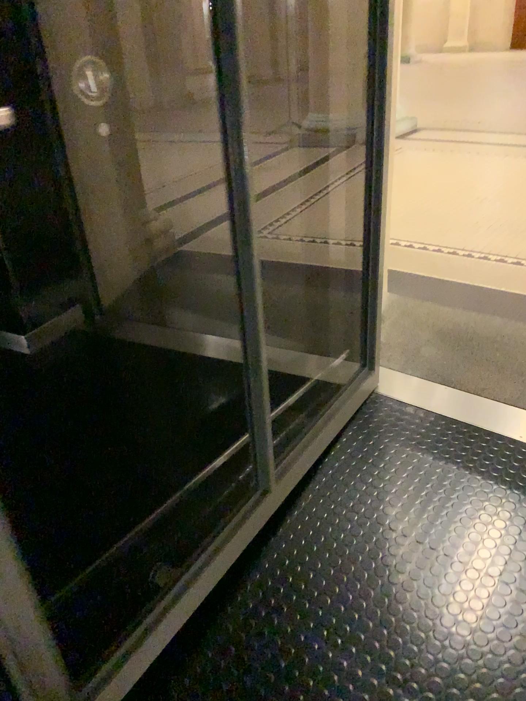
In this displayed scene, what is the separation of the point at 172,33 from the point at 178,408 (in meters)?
0.77

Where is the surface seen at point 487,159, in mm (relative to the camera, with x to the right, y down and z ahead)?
(1789, -1459, 4621)

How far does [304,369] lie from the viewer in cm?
162

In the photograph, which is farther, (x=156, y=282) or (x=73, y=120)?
(x=156, y=282)

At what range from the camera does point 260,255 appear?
1403 millimetres

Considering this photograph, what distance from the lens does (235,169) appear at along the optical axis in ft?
3.58

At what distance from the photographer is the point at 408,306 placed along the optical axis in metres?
2.57

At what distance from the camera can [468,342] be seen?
223 centimetres

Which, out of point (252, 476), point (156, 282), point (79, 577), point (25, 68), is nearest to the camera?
point (25, 68)

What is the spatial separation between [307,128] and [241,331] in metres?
0.57

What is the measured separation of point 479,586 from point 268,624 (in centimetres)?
48

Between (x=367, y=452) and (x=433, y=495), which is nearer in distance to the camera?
(x=433, y=495)

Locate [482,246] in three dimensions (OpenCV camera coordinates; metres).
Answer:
(1.18, -0.52, 3.12)

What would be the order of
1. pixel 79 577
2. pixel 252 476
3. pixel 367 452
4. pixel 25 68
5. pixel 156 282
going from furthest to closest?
1. pixel 367 452
2. pixel 252 476
3. pixel 79 577
4. pixel 156 282
5. pixel 25 68

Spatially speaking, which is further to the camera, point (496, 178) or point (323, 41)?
point (496, 178)

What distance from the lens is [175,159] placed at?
1092mm

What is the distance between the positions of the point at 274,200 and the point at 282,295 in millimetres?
350

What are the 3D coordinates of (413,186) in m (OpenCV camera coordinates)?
(1.08, -1.12, 4.15)

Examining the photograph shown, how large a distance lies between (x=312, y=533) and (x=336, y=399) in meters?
0.47

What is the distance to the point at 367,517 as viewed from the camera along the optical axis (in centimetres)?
151

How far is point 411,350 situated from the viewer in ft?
7.28

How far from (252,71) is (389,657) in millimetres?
1286

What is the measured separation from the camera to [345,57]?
161 centimetres
